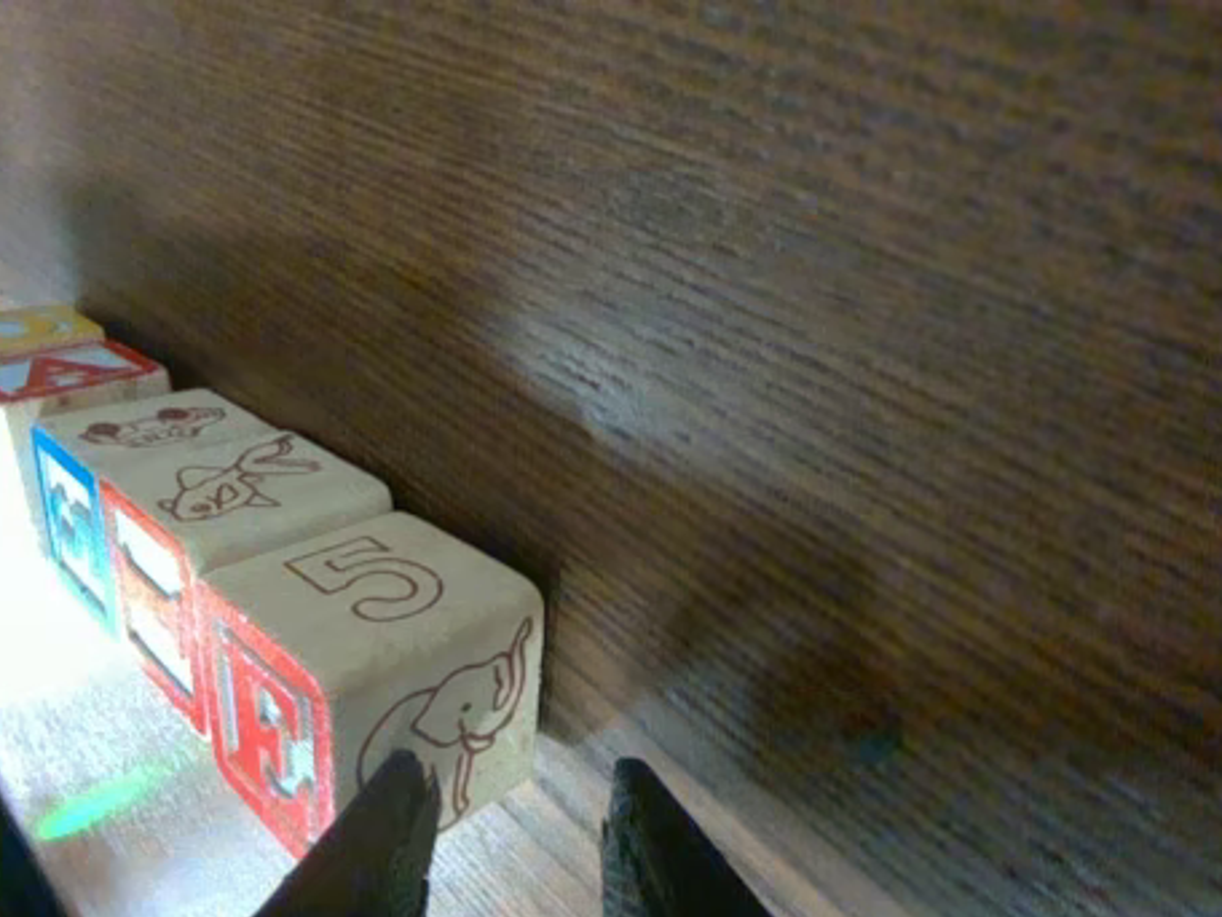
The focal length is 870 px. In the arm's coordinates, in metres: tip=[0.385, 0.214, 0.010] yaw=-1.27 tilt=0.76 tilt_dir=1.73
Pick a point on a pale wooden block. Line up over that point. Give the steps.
Pale wooden block: at (97, 438)
Where the gripper would land: (612, 726)
Error right in the image ≈ -0.083 m
Error up in the image ≈ 0.026 m
Image right, in the arm's axes = (cos(yaw), sin(yaw)) = (cos(-1.27), sin(-1.27)) = (0.296, -0.955)
Image up, in the arm's axes = (-sin(yaw), cos(yaw)) = (0.955, 0.296)
Move = error right * image right + error up * image up = -0.083 * (0.296, -0.955) + 0.026 * (0.955, 0.296) = (0.000, 0.087) m
Target = tip + move = (0.385, 0.214) + (0.000, 0.087) = (0.385, 0.301) m
Length of the move = sqrt(0.000^2 + 0.087^2) = 0.087 m
Lined up already (within 0.02 m)? 0.087 >= 0.02, so no
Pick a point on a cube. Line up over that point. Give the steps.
Cube: at (371, 628)
Where the gripper would land: (612, 726)
Error right in the image ≈ -0.017 m
Error up in the image ≈ 0.017 m
Image right, in the arm's axes = (cos(yaw), sin(yaw)) = (cos(-1.27), sin(-1.27)) = (0.296, -0.955)
Image up, in the arm's axes = (-sin(yaw), cos(yaw)) = (0.955, 0.296)
Move = error right * image right + error up * image up = -0.017 * (0.296, -0.955) + 0.017 * (0.955, 0.296) = (0.011, 0.021) m
Target = tip + move = (0.385, 0.214) + (0.011, 0.021) = (0.396, 0.235) m
Length of the move = sqrt(0.011^2 + 0.021^2) = 0.024 m
Lined up already (within 0.02 m)? 0.024 >= 0.02, so no
